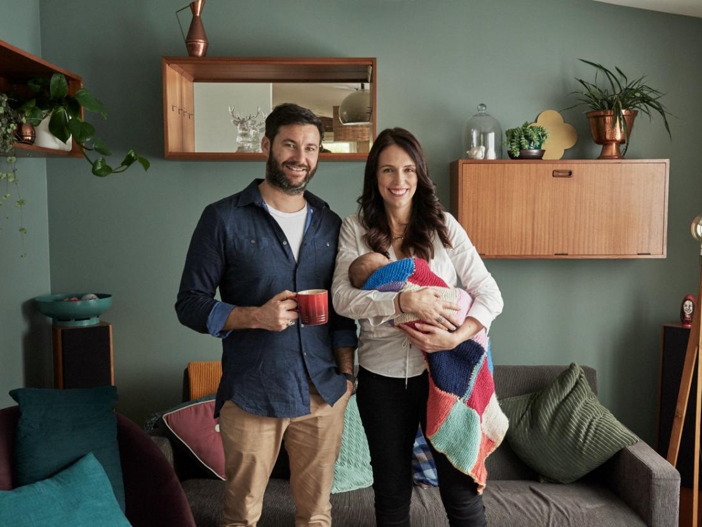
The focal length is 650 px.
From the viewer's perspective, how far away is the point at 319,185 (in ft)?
10.6

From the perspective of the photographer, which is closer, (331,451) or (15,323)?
(331,451)

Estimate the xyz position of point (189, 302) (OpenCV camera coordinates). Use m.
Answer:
(-0.46, 0.11, 1.85)

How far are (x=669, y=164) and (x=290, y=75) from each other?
76.4 inches

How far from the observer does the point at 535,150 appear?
300 centimetres

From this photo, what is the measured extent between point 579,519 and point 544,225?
4.26 feet

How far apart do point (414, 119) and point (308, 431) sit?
5.98ft

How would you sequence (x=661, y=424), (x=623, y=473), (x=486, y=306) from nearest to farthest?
(x=486, y=306), (x=623, y=473), (x=661, y=424)

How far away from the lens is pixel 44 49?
3.18m

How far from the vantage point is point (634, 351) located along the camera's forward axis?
331cm

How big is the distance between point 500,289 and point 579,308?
0.42 metres

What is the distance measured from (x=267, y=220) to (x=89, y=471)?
85 centimetres

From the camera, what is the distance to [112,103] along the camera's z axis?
3.19 metres

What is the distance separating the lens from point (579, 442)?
2517 mm

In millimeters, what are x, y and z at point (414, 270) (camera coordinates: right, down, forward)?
(178, 20, 1806)

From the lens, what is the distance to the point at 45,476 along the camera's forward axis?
5.85 ft

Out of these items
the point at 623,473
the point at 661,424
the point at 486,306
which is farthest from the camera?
the point at 661,424

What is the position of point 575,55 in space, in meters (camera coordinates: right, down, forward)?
(1.12, -1.03, 3.19)

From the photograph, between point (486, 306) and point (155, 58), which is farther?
point (155, 58)

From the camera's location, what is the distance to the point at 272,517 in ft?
7.58

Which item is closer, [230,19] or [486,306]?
[486,306]

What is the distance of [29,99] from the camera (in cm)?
269

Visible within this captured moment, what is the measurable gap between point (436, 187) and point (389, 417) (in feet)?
5.35
